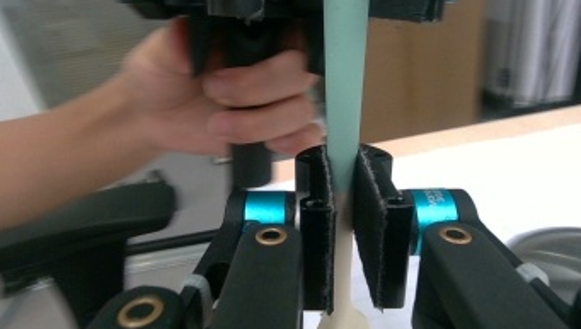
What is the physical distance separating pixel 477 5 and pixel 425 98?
0.488 m

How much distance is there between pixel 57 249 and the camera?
14.99 inches

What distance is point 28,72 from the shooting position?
223.8 cm

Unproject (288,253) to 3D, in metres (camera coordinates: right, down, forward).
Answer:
(0.000, 0.015, 0.064)

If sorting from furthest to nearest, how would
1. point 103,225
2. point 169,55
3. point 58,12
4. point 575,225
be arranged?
1. point 58,12
2. point 103,225
3. point 575,225
4. point 169,55

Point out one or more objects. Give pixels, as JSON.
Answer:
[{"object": "handle", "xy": [346, 62]}]

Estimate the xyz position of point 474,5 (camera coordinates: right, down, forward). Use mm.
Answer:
(880, -758, 1732)

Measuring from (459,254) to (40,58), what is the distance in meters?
2.725

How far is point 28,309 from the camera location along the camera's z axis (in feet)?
4.326

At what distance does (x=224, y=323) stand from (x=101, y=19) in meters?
2.569

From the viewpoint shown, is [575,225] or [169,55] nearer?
[169,55]

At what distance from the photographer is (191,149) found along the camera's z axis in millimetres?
255

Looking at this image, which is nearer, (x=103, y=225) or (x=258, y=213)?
(x=258, y=213)

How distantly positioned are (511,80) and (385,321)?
7.226 ft

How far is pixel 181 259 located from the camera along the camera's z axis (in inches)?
54.78

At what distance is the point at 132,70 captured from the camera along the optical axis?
21.6 centimetres

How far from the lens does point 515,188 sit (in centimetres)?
40.1

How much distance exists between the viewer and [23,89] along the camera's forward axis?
87.75 inches
